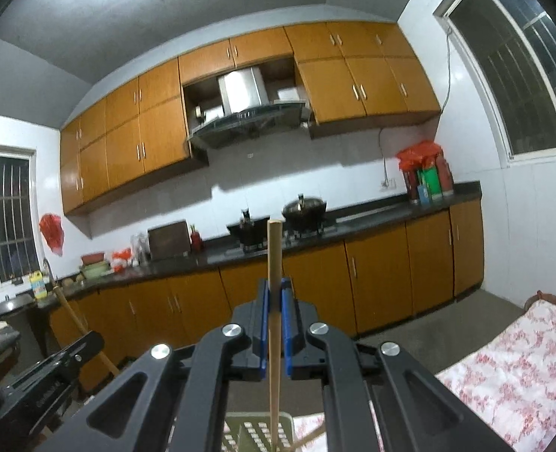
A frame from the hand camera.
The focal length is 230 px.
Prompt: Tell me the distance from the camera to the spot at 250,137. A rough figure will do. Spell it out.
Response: One hundred eighty centimetres

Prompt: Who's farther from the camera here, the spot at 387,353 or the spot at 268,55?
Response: The spot at 268,55

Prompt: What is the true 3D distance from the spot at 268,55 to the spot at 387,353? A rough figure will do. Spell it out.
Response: One hundred ninety-two centimetres

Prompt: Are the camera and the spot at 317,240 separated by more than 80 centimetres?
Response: Yes

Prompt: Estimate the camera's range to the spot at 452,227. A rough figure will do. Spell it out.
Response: One hundred twenty-six centimetres

